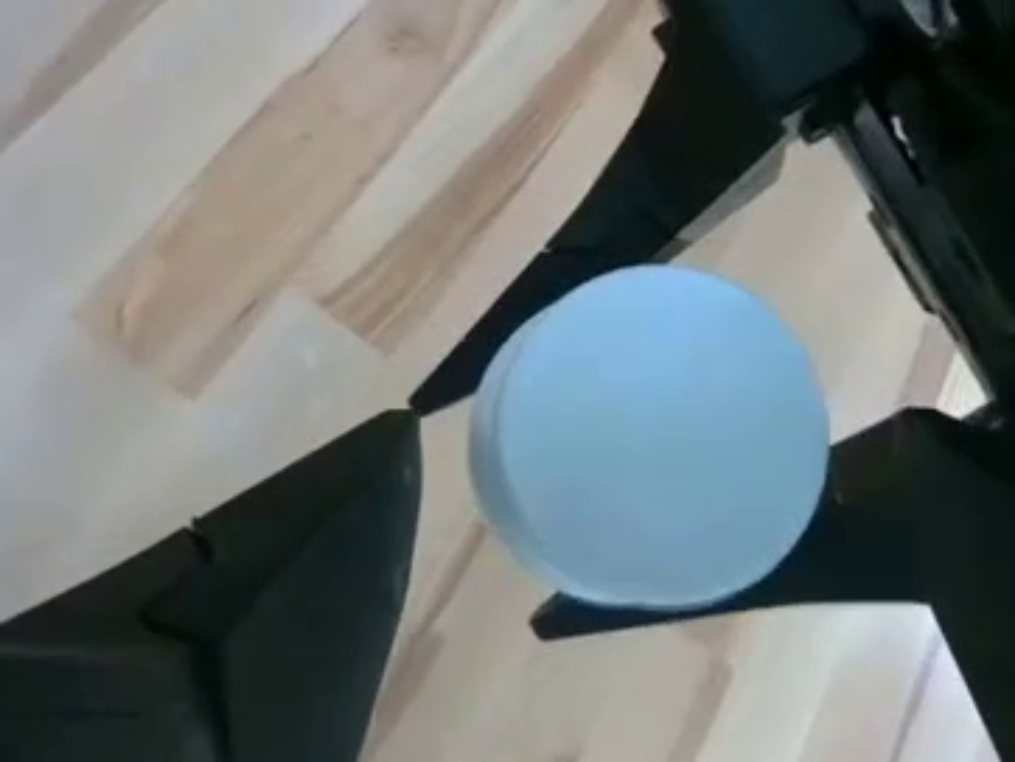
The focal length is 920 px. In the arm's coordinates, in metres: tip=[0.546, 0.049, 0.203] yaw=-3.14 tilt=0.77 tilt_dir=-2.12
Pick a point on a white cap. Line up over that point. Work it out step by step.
White cap: at (651, 435)
Spot straight below the gripper: (683, 455)
Offset right in the picture ≈ -0.011 m
Offset up in the picture ≈ 0.001 m
Picture right, in the arm's axes = (cos(yaw), sin(yaw)) = (cos(-3.14), sin(-3.14)) = (-1.000, -0.002)
Picture up, in the arm's axes = (-sin(yaw), cos(yaw)) = (0.002, -1.000)
Move = offset right × picture right + offset up × picture up = -0.011 × (-1.000, -0.002) + 0.001 × (0.002, -1.000) = (0.011, -0.001) m
Target = tip + move = (0.546, 0.049) + (0.011, -0.001) = (0.557, 0.048) m
Length of the move = √(0.011² + (-0.001)²) = 0.011 m
Lined up before moving (within 0.02 m)? 0.011 < 0.02, so yes
